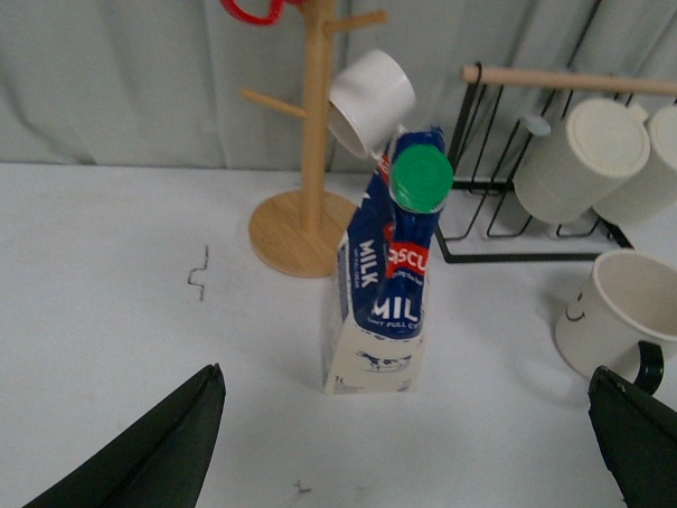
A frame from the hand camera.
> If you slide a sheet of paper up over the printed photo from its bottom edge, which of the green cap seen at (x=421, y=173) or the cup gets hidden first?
the green cap
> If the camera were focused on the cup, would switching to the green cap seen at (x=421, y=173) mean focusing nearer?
yes
